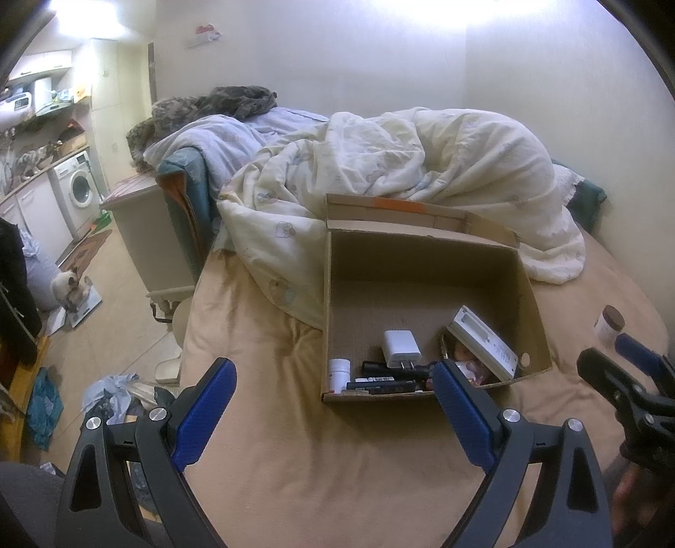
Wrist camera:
> Can you tell me which is farther away, the small white bottle near 340,371 or the spot at pixel 339,287?
the spot at pixel 339,287
> Looking at this photo, what's the depth of the spot at pixel 468,104?
135.1cm
> Compute the depth of the spot at pixel 214,406 in camera coordinates.
8.6cm
> distance camera the spot at pixel 341,480
22.0cm
> I'm wondering how far the spot at pixel 462,335 is from the small white bottle near 340,371.
16.5cm
